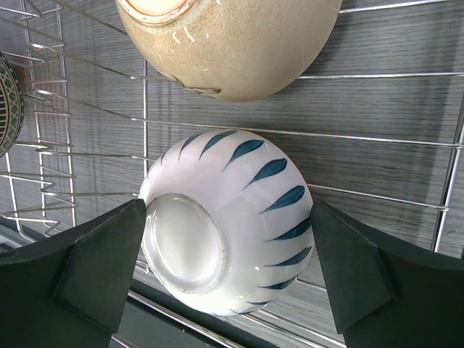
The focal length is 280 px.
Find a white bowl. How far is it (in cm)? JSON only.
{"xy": [228, 242], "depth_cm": 12.8}
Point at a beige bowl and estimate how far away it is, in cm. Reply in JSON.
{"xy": [228, 50], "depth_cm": 11.7}
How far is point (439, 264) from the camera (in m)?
0.065
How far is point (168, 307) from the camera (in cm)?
28.1
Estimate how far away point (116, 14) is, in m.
0.248
